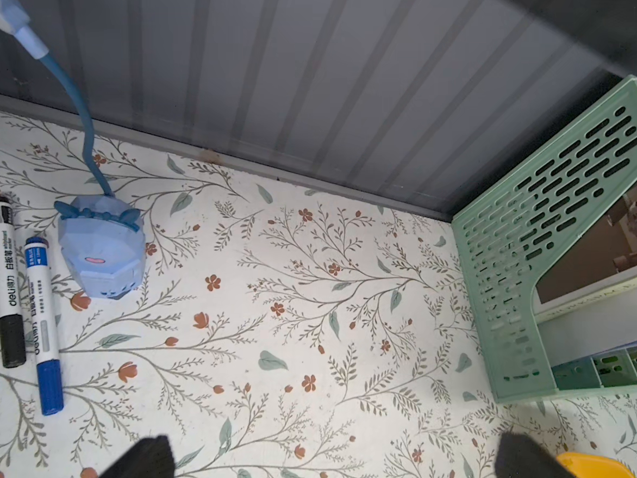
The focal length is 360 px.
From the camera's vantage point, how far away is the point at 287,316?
1.309 ft

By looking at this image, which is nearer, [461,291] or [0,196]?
[0,196]

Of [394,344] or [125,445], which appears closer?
[125,445]

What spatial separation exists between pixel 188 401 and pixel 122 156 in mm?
252

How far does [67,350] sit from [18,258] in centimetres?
8.9

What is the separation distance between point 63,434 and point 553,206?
0.514 metres

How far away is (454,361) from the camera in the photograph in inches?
17.88

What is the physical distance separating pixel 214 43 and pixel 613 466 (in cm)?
60.2

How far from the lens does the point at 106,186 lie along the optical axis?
0.940 feet

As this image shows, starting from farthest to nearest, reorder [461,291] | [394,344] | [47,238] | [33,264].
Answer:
1. [461,291]
2. [394,344]
3. [47,238]
4. [33,264]

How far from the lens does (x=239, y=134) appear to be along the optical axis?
460mm

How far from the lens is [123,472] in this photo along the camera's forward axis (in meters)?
0.079

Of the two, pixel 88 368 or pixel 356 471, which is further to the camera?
pixel 356 471

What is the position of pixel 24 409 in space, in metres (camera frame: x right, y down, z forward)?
(-0.226, 0.123, 0.286)

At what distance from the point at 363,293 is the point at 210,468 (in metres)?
0.235

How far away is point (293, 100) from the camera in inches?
16.35

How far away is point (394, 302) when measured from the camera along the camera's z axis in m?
0.460

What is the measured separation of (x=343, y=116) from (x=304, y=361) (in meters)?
0.264

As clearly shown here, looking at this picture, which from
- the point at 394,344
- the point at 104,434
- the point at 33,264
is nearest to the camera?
the point at 104,434

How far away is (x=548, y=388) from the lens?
393mm

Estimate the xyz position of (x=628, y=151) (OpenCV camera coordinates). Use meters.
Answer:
(0.297, -0.078, 0.343)

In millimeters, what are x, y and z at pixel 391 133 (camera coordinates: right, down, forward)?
(91, -122, 452)

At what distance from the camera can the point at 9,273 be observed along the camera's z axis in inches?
12.16
